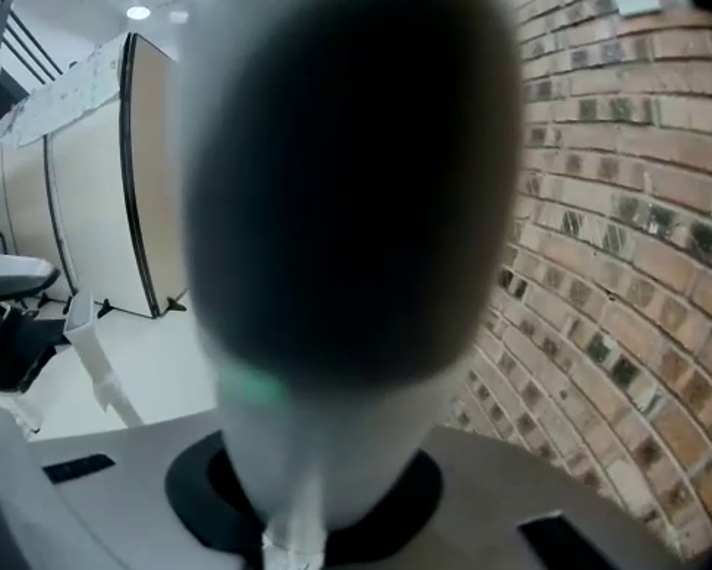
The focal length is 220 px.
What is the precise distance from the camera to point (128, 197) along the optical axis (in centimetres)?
75.4

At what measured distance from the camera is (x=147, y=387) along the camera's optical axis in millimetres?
699

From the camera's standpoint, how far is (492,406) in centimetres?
53.2

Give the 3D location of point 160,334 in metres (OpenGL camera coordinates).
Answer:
(-1.177, -0.317, -1.005)

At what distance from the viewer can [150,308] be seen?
41.51 inches

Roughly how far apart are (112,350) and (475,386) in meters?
1.747

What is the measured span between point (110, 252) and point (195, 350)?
88.4 centimetres

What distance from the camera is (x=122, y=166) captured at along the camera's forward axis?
2.197ft

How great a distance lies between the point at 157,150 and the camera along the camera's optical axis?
897 mm

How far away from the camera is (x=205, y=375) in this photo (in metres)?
0.881

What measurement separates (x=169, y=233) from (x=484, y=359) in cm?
184.0

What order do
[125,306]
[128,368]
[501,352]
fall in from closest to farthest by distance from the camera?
[501,352]
[128,368]
[125,306]

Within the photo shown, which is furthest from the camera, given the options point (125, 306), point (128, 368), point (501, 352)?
point (125, 306)

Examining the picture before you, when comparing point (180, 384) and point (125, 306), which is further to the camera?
point (125, 306)

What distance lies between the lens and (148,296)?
3.369 ft

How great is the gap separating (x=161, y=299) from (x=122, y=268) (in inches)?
13.38

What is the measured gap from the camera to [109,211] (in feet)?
2.466

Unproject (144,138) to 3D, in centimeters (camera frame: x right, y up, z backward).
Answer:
(-115.8, 86.6, -75.4)

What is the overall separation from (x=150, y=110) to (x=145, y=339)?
142.0 centimetres

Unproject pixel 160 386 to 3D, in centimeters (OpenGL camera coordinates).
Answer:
(-90.3, -49.8, -73.7)

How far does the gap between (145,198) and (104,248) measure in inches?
18.35
